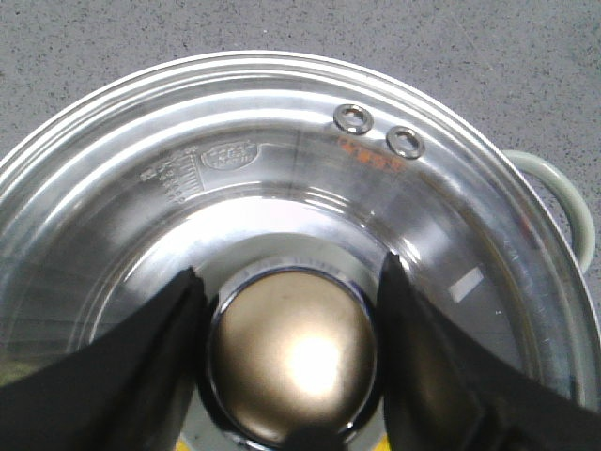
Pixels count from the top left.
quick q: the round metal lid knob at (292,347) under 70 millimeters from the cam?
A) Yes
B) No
B) No
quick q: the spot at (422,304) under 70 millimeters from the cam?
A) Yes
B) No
B) No
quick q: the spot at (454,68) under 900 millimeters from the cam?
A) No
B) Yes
B) Yes
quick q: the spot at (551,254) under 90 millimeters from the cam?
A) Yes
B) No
B) No
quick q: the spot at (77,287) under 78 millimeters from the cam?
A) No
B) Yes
A) No
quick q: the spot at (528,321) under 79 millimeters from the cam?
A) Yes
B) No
B) No
